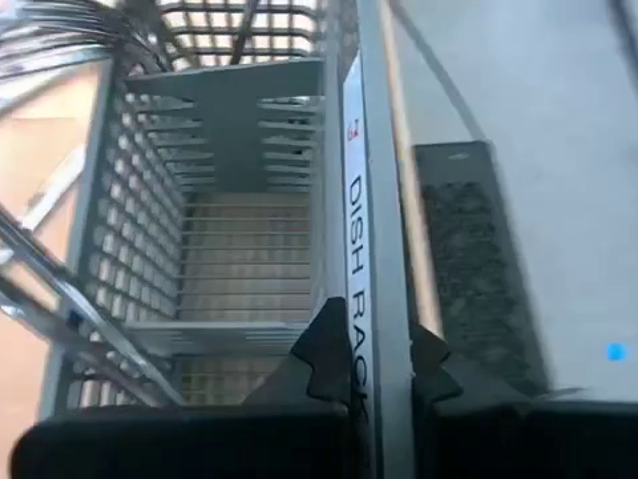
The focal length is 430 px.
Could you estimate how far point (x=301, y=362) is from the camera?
About 70 millimetres
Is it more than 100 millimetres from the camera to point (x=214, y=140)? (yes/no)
Yes
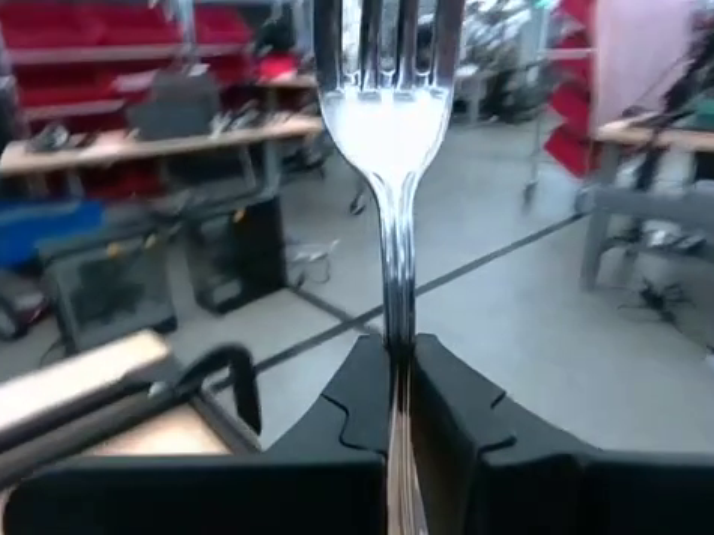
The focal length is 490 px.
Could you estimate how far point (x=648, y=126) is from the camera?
About 2072 millimetres
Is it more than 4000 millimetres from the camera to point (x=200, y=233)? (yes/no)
No
